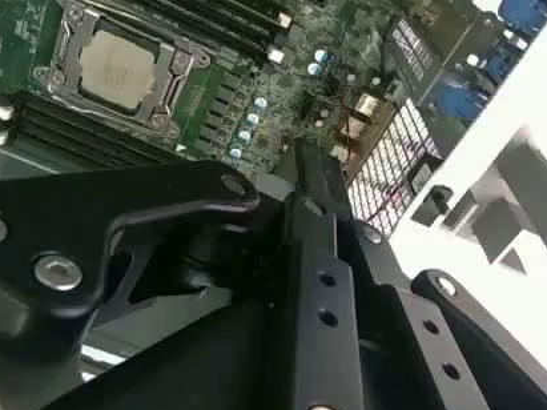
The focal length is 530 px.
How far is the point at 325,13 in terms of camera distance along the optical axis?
0.319 meters

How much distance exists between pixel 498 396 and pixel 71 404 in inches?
3.12

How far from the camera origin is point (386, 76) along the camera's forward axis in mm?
331

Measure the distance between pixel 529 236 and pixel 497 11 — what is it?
212 mm

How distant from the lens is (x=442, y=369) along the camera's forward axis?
8.5 centimetres

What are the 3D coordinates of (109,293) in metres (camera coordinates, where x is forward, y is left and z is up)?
(0.096, 0.030, -0.016)

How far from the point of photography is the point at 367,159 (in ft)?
1.069

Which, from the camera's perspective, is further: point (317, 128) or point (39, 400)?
point (317, 128)

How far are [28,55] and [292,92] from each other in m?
0.173

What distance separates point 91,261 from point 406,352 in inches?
2.12

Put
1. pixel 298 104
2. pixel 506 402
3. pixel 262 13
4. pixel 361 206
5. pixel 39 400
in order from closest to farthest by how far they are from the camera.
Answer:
pixel 39 400, pixel 506 402, pixel 361 206, pixel 262 13, pixel 298 104

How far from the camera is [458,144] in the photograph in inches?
7.82

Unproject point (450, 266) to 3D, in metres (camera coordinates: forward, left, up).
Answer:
(0.443, -0.149, -0.052)

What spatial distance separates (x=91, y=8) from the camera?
319mm

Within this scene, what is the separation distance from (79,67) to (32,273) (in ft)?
0.968

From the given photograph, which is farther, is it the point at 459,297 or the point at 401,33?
the point at 401,33

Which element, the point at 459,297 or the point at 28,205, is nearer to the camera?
the point at 28,205

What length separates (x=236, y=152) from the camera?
36.4 cm

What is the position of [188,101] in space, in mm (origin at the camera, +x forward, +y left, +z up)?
(352, 57, 69)

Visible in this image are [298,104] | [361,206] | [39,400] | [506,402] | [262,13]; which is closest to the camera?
[39,400]

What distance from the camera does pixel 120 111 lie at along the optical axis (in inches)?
13.86

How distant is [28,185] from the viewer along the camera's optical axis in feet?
0.285

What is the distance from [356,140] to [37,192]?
10.88 inches
